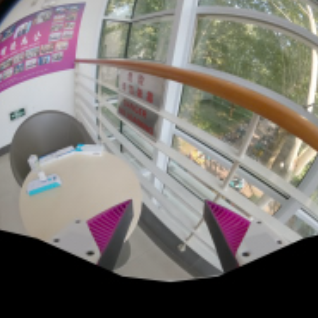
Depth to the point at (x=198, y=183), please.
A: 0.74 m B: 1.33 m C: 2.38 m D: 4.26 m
C
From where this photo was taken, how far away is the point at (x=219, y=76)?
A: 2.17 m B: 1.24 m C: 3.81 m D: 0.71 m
B
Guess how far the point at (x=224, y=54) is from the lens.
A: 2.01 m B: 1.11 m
B
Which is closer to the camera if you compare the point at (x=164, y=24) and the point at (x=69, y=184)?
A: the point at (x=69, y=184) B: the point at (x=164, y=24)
A
